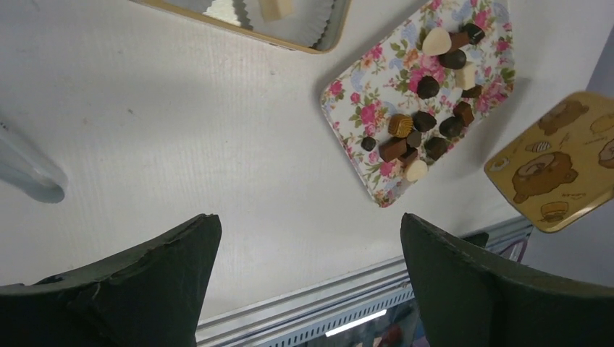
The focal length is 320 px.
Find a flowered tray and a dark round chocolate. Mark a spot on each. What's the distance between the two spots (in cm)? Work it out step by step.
Flowered tray: at (369, 94), depth ≈ 37.7 cm
Dark round chocolate: at (452, 61), depth ≈ 39.3 cm
Difference across the image ≈ 11.8 cm
Depth difference = 39.3 - 37.7 = 1.6 cm
Distance = √(difference across the image² + depth difference²) = √(11.8² + 1.6²) = 11.9 cm
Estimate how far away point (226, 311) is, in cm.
41.7
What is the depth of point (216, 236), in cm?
14.6
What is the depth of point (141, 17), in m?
0.247
